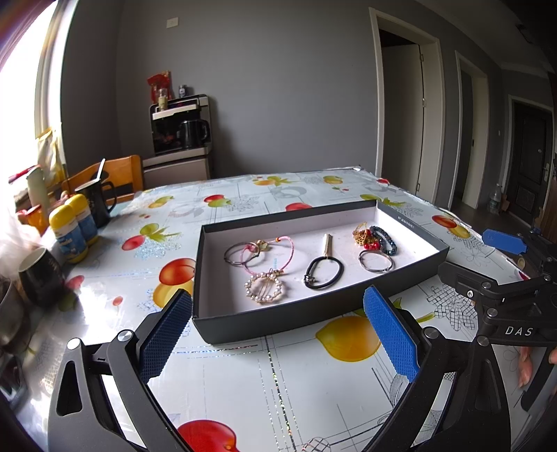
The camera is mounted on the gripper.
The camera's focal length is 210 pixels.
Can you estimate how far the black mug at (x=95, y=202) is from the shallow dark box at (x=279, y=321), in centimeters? 52.2
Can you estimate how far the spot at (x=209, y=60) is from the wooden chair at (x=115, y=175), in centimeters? 102.4
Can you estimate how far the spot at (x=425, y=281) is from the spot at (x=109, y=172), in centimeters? 94.9
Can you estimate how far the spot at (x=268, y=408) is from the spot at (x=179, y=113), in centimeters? 142.6
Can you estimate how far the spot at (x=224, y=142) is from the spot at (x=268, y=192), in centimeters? 101.1
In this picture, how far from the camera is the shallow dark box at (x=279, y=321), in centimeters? 17.2
